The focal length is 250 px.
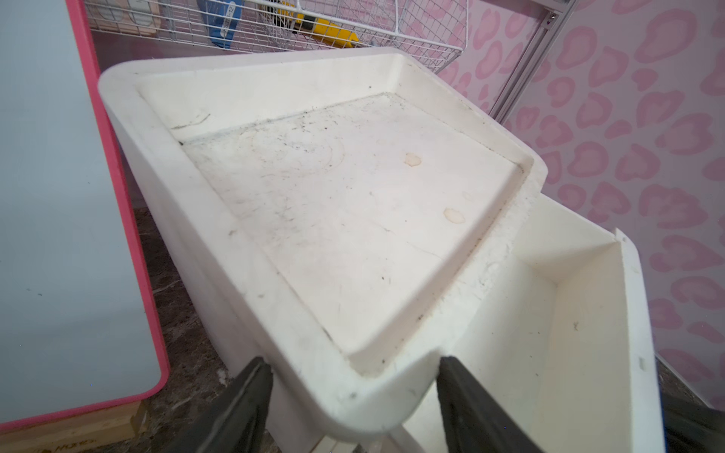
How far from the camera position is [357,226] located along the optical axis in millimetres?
142

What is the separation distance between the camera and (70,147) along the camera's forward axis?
147 mm

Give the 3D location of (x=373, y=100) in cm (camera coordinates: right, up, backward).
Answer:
(2.0, 11.9, -25.8)

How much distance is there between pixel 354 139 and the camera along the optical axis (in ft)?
0.656

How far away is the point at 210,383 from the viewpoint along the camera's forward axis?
27.9 centimetres

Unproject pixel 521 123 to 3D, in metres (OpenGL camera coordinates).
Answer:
(0.430, 0.246, -0.651)

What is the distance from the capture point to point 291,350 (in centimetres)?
7.4

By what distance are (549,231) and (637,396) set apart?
0.128m

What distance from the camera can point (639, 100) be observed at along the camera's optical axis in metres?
0.472

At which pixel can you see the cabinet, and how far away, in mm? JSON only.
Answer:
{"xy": [219, 243], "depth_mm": 87}

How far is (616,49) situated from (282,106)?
671 mm

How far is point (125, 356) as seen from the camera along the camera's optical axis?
201 millimetres

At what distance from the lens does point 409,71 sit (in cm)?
26.3

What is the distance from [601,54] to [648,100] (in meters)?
0.122

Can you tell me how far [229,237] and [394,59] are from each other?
0.253 metres

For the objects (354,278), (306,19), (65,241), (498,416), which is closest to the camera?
(498,416)

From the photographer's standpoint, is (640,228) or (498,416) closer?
(498,416)

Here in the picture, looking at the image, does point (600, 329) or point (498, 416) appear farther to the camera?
point (600, 329)
